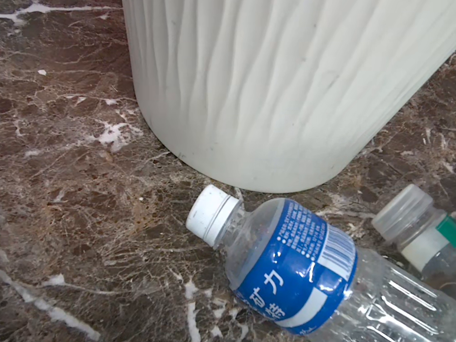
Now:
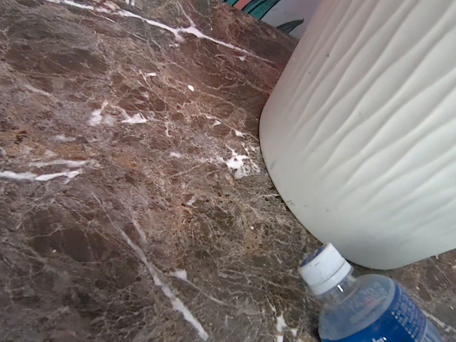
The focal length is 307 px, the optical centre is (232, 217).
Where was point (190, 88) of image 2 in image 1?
[42, 73]
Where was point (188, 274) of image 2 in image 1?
[66, 277]
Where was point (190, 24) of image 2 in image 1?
[32, 2]
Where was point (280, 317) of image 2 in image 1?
[189, 283]
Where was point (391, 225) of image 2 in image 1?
[275, 137]
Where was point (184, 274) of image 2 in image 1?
[60, 278]
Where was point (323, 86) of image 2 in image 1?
[135, 7]
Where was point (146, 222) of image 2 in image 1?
[6, 239]
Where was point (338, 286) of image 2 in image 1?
[226, 229]
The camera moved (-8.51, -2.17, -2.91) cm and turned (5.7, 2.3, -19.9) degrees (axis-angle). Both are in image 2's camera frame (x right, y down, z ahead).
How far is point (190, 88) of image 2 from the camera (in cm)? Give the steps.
Match in image 1: (42, 73)
Lens distortion: small, but non-square pixels can throw off triangulation
Estimated depth ≈ 28.9 cm
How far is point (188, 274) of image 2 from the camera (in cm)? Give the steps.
Match in image 1: (66, 277)
Lens distortion: small
Corrected for the turn = (66, 277) rotated by (-5.7, -2.3, 19.9) degrees = (31, 245)
Disparity in x = 31 - 188 = -157 px
Pixels from centre = 31 - 232 = -201 px
Depth = (focal length · move right - pixels from centre · move ahead) / disparity = (307 · (-8.51) - (-201) · (-2.91)) / (-157) = (-2612.57 - 584.91) / (-157) = -3197.48 / (-157) = 20.4 cm
